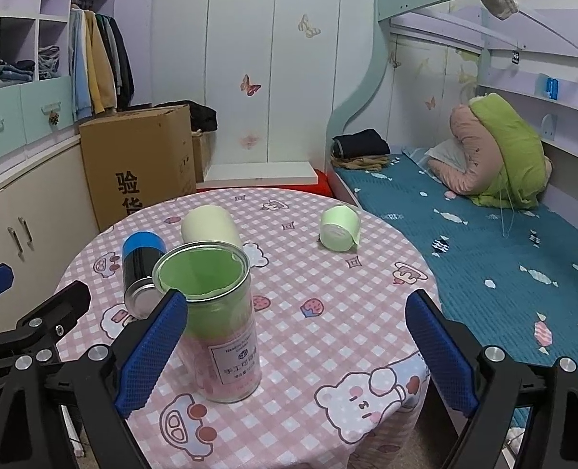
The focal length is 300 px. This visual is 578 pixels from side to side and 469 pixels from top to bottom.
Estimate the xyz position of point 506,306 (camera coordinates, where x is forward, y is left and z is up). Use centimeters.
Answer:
(67.3, -62.8, -22.4)

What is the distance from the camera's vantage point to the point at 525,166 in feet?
3.568

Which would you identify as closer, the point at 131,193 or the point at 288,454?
the point at 288,454

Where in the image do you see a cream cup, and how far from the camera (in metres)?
(210, 226), 0.367 metres

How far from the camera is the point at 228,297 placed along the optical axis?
177 mm

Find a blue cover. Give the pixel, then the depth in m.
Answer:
[513, 248], 0.924 m

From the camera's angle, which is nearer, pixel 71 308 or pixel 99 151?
pixel 71 308

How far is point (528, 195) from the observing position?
3.718 feet

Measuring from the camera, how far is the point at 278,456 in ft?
0.618

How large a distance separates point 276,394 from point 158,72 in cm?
184.3

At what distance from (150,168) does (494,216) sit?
1.548m

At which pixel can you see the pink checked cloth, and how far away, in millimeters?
(335, 334), 309 millimeters

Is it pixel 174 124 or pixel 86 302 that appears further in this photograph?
pixel 174 124

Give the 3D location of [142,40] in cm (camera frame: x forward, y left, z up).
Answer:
(130.5, 87.8, 111.8)

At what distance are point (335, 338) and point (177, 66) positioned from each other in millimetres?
1775

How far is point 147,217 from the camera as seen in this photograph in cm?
53.5

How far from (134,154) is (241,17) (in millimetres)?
1060

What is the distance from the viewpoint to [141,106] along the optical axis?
1.508 metres

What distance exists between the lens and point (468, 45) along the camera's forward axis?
1482mm

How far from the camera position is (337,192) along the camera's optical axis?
166.3 centimetres

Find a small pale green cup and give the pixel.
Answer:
[340,228]
